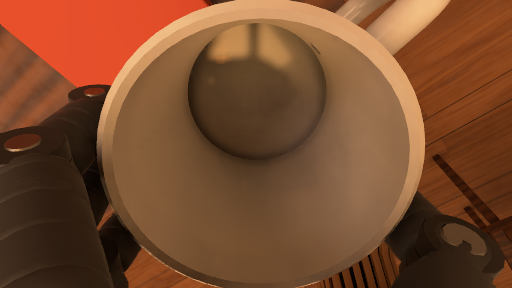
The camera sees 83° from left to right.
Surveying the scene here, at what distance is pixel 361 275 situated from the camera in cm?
89.6

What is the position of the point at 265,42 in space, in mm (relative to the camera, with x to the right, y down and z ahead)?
(5, -53, 151)

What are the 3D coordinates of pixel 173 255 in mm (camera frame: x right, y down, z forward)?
(-27, 36, 94)

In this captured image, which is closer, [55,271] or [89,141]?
[55,271]

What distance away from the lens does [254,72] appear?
15.7 centimetres

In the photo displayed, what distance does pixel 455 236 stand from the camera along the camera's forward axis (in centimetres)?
8.3

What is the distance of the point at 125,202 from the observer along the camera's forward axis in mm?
85

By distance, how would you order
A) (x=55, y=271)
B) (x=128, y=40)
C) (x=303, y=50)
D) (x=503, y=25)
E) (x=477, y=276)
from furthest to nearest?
1. (x=503, y=25)
2. (x=128, y=40)
3. (x=303, y=50)
4. (x=477, y=276)
5. (x=55, y=271)

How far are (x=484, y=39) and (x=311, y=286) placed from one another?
1.60 m

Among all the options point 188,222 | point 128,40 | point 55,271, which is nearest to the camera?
point 55,271

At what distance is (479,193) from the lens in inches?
56.26

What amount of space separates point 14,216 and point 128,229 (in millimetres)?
39

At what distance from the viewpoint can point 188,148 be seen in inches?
5.70

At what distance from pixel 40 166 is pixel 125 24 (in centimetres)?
30.2

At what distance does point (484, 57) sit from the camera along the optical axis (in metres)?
1.08

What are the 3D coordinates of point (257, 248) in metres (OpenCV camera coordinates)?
(0.001, 0.040, 0.111)

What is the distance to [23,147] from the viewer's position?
2.62 inches

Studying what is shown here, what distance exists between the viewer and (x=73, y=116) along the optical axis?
83 mm

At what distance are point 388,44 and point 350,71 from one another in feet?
0.08

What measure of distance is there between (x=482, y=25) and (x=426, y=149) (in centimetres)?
52.5

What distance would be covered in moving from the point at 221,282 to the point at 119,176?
48 millimetres

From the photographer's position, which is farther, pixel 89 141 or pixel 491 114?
pixel 491 114

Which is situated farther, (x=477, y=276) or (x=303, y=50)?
(x=303, y=50)
